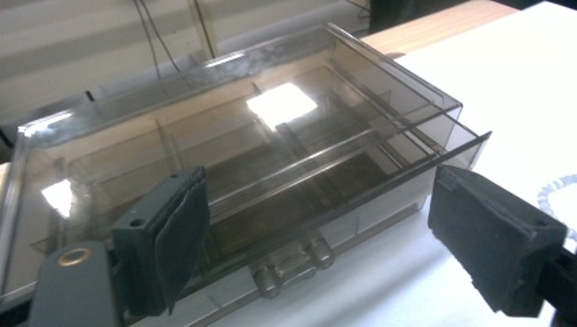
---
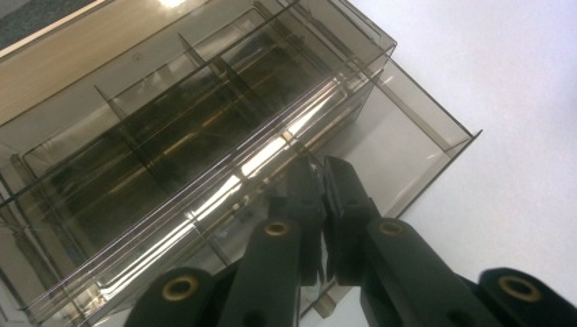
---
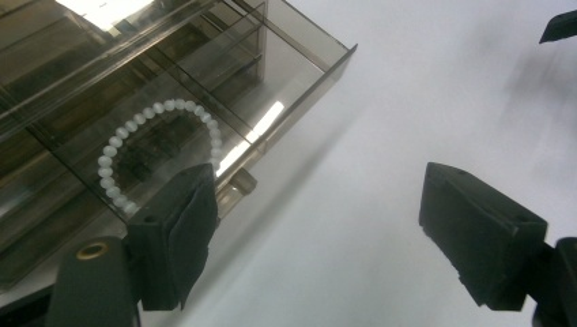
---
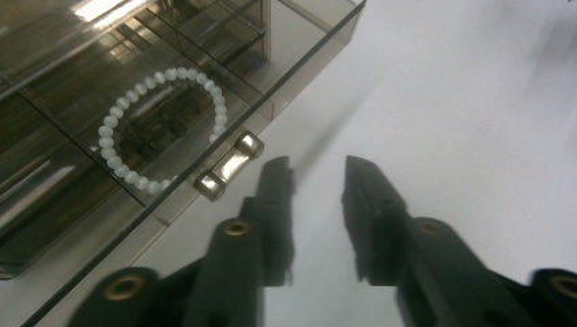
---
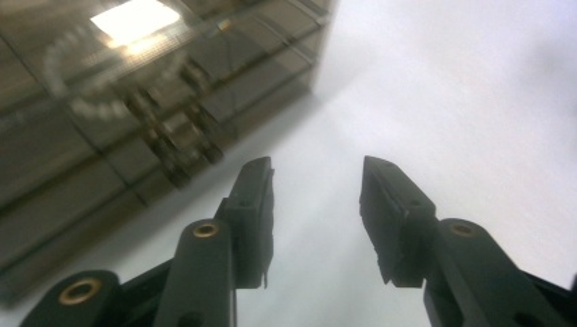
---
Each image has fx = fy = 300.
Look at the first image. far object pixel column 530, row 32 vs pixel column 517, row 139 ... pixel column 530, row 32
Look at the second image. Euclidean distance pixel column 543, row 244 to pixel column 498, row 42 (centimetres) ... 20.1
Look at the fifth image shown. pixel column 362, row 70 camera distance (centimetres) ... 26.9
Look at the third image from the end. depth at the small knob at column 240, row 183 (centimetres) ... 14.1
